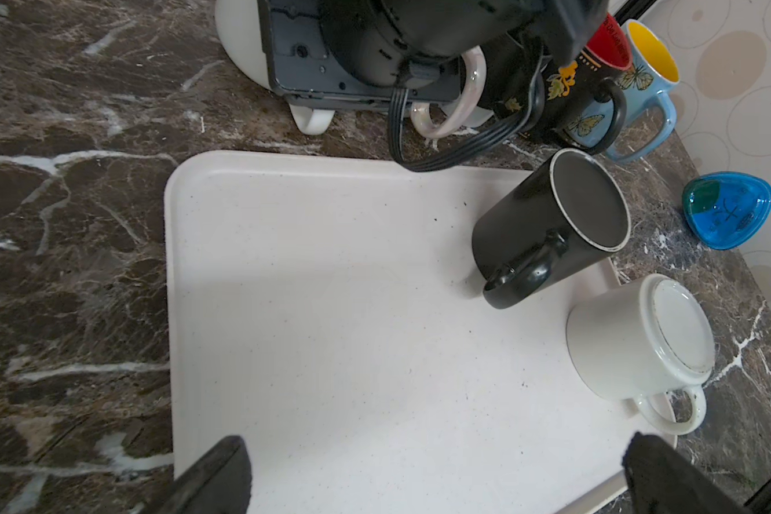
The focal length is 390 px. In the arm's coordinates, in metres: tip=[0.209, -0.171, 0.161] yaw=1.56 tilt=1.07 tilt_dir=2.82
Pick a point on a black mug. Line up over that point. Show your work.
Black mug: pixel (558, 226)
Going straight down, the gripper lands at: (296, 476)
Error right in the picture ≈ 0.129 m
Error up in the picture ≈ 0.135 m
Picture right, in the arm's axes = (cos(yaw), sin(yaw)) = (cos(1.56), sin(1.56)) = (0.011, 1.000)
Picture up, in the arm's axes = (-sin(yaw), cos(yaw)) = (-1.000, 0.011)
Move = error right × picture right + error up × picture up = 0.129 × (0.011, 1.000) + 0.135 × (-1.000, 0.011) = (-0.134, 0.130) m
Goal = tip + move = (0.209, -0.171) + (-0.134, 0.130) = (0.075, -0.041) m
Distance to move = √((-0.134)² + 0.130²) = 0.187 m
Lined up already (within 0.02 m)? 0.187 ≥ 0.02, so no
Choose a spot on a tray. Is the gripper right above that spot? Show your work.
Tray: pixel (434, 443)
Going straight down, the gripper lands at: (296, 476)
Error right in the picture ≈ 0.084 m
Error up in the picture ≈ 0.017 m
Picture right, in the arm's axes = (cos(yaw), sin(yaw)) = (cos(1.56), sin(1.56)) = (0.011, 1.000)
Picture up, in the arm's axes = (-sin(yaw), cos(yaw)) = (-1.000, 0.011)
Move = error right × picture right + error up × picture up = 0.084 × (0.011, 1.000) + 0.017 × (-1.000, 0.011) = (-0.016, 0.084) m
Goal = tip + move = (0.209, -0.171) + (-0.016, 0.084) = (0.193, -0.087) m
Distance to move = √((-0.016)² + 0.084²) = 0.086 m
Lined up (within 0.02 m)? 0.086 ≥ 0.02, so no
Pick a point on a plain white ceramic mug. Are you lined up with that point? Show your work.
Plain white ceramic mug: pixel (639, 332)
Going straight down, the gripper lands at: (296, 476)
Error right in the picture ≈ 0.216 m
Error up in the picture ≈ 0.084 m
Picture right, in the arm's axes = (cos(yaw), sin(yaw)) = (cos(1.56), sin(1.56)) = (0.011, 1.000)
Picture up, in the arm's axes = (-sin(yaw), cos(yaw)) = (-1.000, 0.011)
Move = error right × picture right + error up × picture up = 0.216 × (0.011, 1.000) + 0.084 × (-1.000, 0.011) = (-0.082, 0.217) m
Goal = tip + move = (0.209, -0.171) + (-0.082, 0.217) = (0.127, 0.046) m
Distance to move = √((-0.082)² + 0.217²) = 0.232 m
Lined up (within 0.02 m)? 0.232 ≥ 0.02, so no
